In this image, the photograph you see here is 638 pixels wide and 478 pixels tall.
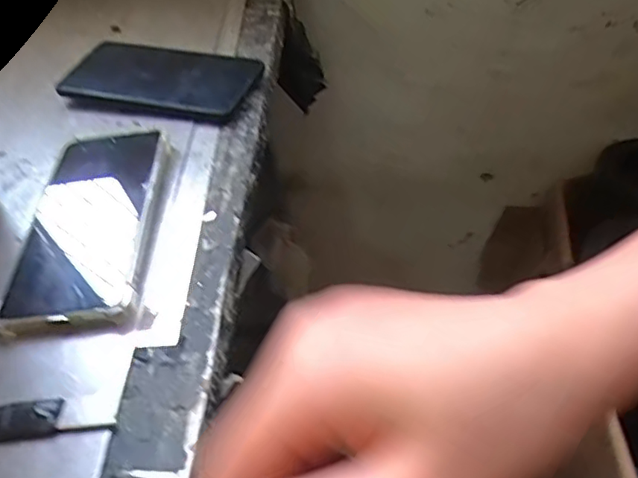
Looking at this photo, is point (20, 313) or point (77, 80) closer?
point (20, 313)

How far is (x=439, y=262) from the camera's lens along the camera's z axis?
3.530ft

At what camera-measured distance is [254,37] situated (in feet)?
1.827

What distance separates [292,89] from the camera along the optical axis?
67.1cm

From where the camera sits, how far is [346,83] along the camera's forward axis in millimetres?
841

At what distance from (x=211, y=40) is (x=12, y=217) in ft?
0.817

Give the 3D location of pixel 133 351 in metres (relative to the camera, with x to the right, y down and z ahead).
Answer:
(-0.099, 0.060, 0.312)

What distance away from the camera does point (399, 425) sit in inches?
6.19

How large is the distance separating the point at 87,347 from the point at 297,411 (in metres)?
0.193

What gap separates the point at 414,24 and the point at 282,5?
0.236 meters

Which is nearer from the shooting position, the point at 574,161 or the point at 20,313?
the point at 20,313

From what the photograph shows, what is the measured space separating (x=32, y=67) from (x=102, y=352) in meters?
0.374

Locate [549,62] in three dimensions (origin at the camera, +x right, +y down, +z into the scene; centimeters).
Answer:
(33.8, -25.9, 86.0)

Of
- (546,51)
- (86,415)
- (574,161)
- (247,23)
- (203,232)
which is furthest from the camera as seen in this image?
(574,161)

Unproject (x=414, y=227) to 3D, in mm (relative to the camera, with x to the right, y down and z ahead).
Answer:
(164, -20, 1015)

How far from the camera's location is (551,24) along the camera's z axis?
0.813 m

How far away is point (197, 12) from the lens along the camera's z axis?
607 mm

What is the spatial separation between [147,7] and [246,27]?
132 mm

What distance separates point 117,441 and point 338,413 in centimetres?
16.2

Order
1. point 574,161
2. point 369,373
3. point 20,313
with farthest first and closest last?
point 574,161 > point 20,313 > point 369,373

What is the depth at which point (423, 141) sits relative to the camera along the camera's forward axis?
90.7cm

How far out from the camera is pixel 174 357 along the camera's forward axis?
0.308 metres

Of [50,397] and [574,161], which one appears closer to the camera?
[50,397]
